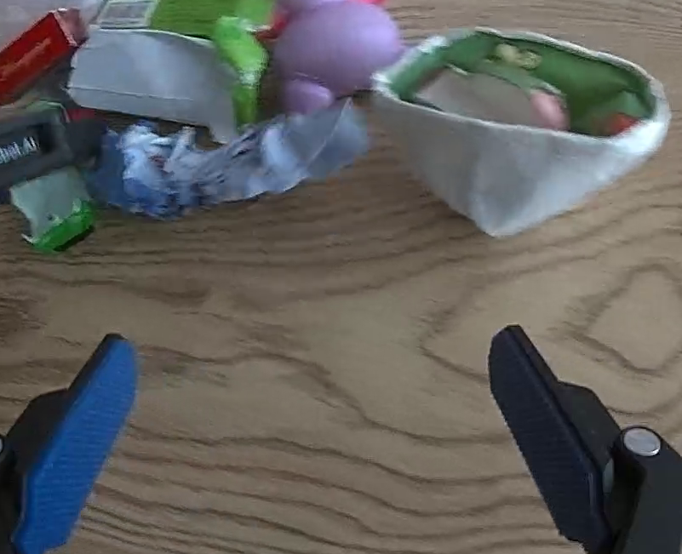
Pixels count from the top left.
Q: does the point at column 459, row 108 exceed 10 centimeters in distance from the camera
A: Yes.
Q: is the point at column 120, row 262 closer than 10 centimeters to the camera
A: No.
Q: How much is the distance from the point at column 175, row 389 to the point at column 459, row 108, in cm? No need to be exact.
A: 13 centimeters.
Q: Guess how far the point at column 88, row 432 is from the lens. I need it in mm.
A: 88 millimeters.
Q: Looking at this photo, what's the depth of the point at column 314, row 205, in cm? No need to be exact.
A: 20 centimeters.
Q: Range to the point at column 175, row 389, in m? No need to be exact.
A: 0.18 meters.
